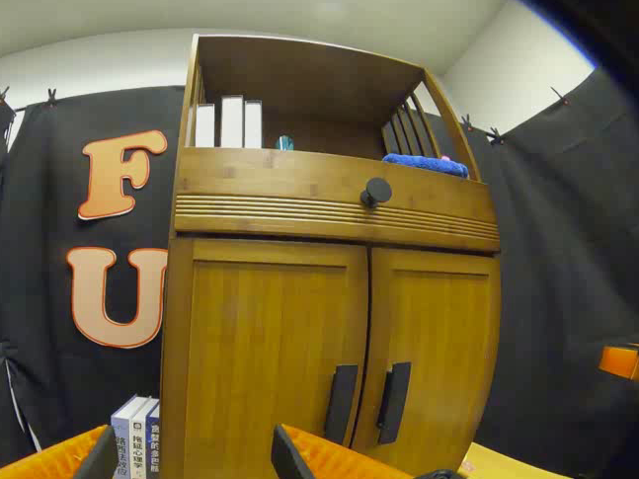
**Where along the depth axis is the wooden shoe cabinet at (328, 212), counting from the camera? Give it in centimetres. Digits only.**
45.0

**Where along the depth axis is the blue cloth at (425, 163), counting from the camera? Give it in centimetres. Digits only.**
57.8

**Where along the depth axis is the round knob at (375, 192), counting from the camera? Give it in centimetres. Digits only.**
44.0

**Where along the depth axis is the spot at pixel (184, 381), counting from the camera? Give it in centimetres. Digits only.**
34.2

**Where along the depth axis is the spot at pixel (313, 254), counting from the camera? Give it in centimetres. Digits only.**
43.2

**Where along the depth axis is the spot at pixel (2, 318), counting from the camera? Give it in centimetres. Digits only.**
55.6

